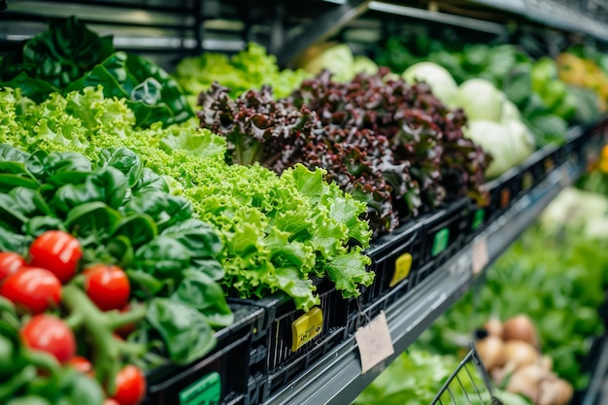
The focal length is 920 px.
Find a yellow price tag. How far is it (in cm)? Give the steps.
Pixel: (306, 327)
Opposite edges: (291, 351), (320, 310)
Size in the image = √((320 − 291)² + (351 − 310)²) = 50 px
True size ≈ 5.1 cm
Distance from the camera = focal length × true size / size in the image = 920 × 5.1 / 50 = 93.8 cm
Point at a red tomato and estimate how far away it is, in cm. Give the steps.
Pixel: (50, 336)
Opposite edges: (25, 323), (75, 351)
Size in the image = √((75 − 25)² + (351 − 323)²) = 57 px
True size ≈ 4.3 cm
Distance from the camera = focal length × true size / size in the image = 920 × 4.3 / 57 = 69.4 cm
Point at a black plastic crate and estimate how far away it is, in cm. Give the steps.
Pixel: (300, 334)
Opposite edges: (263, 398), (335, 289)
Size in the image = √((335 − 263)² + (398 − 289)²) = 131 px
True size ≈ 13.3 cm
Distance from the camera = focal length × true size / size in the image = 920 × 13.3 / 131 = 93.4 cm
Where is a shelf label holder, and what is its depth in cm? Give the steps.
Pixel: (374, 342)
Opposite edges: (364, 373), (381, 311)
Size in the image = √((381 − 364)² + (373 − 311)²) = 64 px
True size ≈ 7.5 cm
Distance from the camera = focal length × true size / size in the image = 920 × 7.5 / 64 = 107.8 cm
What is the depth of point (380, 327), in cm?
109.5
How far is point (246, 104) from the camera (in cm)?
117.4
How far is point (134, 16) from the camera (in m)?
1.39
